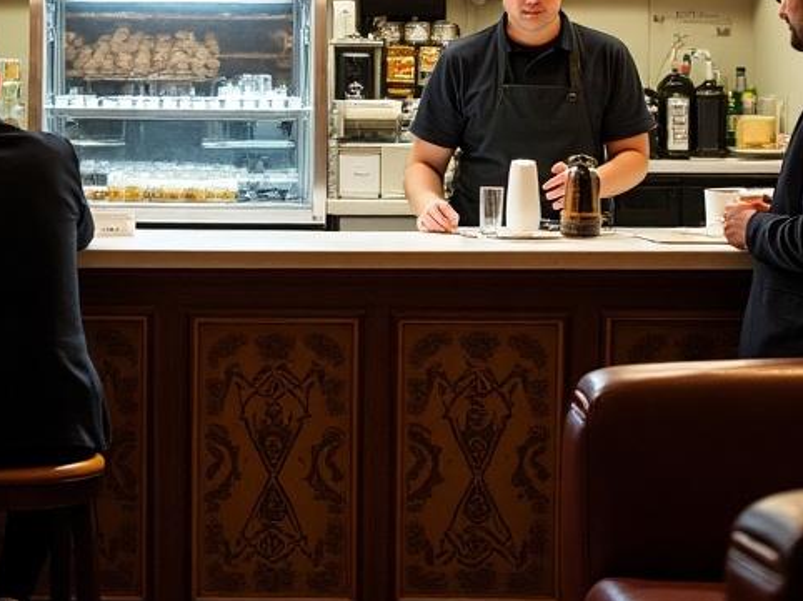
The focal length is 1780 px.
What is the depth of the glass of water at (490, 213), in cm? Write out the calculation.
Opposite edges: (492, 186), (490, 236)
Actual size ≈ 12.9 cm
Size in pixels = sqrt((492 - 490)^2 + (236 - 186)^2) = 50 px
Depth = focal length * actual size / size in pixels = 1780 * 12.9 / 50 = 459.2 cm
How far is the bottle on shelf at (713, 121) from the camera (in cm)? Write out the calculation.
Opposite edges: (711, 76), (711, 156)
Actual size ≈ 33.5 cm
Size in pixels = 156 - 76 = 80 px
Depth = focal length * actual size / size in pixels = 1780 * 33.5 / 80 = 745.4 cm
